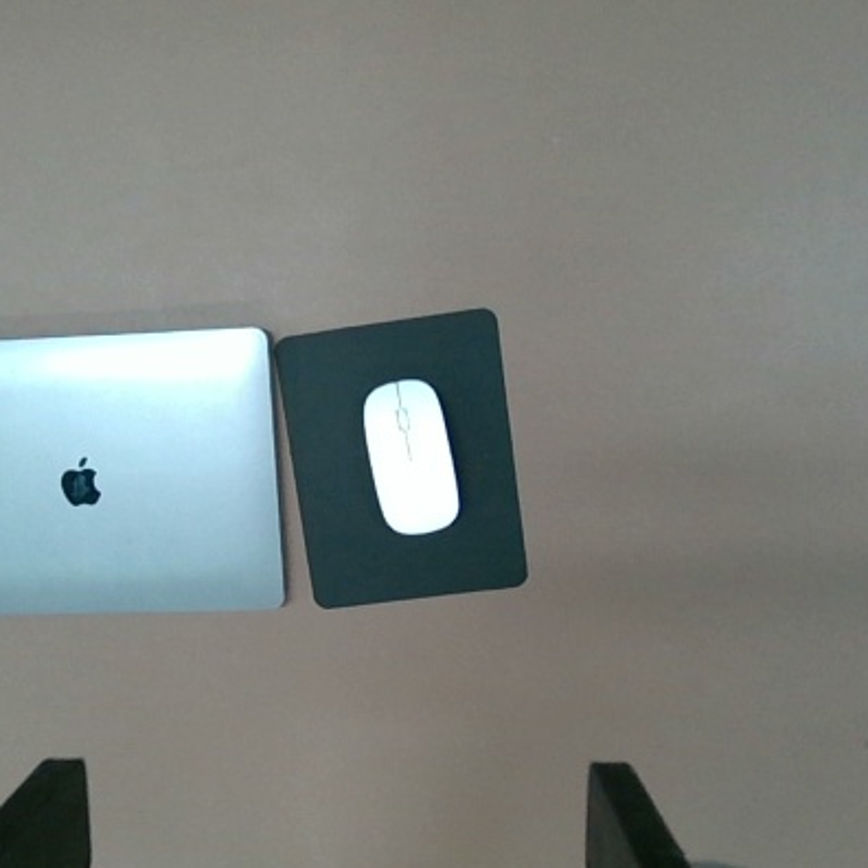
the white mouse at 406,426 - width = 0.06 meters
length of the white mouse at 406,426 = 0.11 meters
